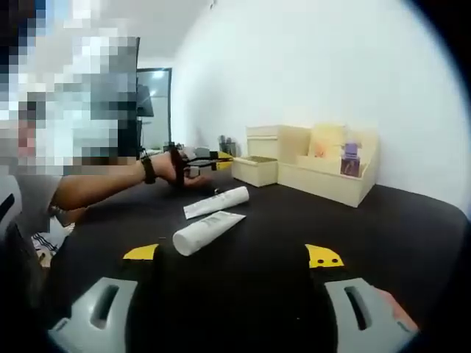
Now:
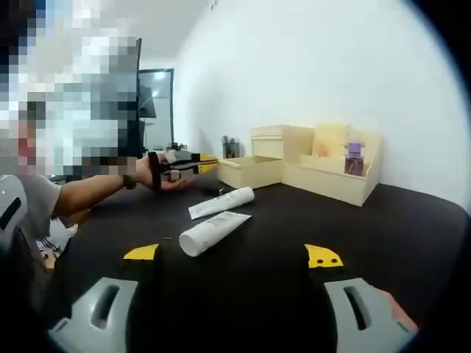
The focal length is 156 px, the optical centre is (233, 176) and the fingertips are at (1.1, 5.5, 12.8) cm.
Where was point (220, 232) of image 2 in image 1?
[213, 231]
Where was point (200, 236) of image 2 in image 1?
[193, 236]
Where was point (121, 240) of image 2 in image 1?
[119, 239]
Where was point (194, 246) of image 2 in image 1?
[187, 246]
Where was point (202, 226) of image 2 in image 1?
[195, 225]
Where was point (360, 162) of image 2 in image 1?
[356, 163]
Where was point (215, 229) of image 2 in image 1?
[208, 229]
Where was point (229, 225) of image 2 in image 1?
[222, 225]
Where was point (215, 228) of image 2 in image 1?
[208, 228]
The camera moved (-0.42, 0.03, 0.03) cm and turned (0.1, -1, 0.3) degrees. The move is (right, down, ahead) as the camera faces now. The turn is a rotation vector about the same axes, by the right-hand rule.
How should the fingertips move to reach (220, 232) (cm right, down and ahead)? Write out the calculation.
In image 1: (213, 231)
Lens distortion: small
Corrected for the turn = (213, 231) rotated by (-0.1, 1, -0.3) degrees = (216, 231)
Parallax in x = 216 - 220 = -4 px, too small to triangulate
Depth ≈ 16.8 cm
Right of the camera ≈ -1.5 cm
Down from the camera ≈ 6.3 cm
From the fingertips = (right, down, depth) - fingertips = (-1.5, 6.3, 16.8) - (1.1, 5.5, 12.8) = (-2.6, 0.8, 4.0) cm
Would closing now pinch that exact spot? no
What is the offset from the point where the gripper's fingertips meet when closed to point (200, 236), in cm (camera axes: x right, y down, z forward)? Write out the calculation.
In image 1: (193, 236)
Lens distortion: small
Corrected for the turn = (193, 236) rotated by (-0.1, 1, -0.3) degrees = (196, 236)
Parallax in x = 196 - 200 = -4 px, too small to triangulate
Depth ≈ 14.7 cm
Right of the camera ≈ -3.4 cm
Down from the camera ≈ 6.1 cm
From the fingertips = (right, down, depth) - fingertips = (-3.4, 6.1, 14.7) - (1.1, 5.5, 12.8) = (-4.5, 0.6, 1.9) cm
Would closing now pinch that exact spot? no
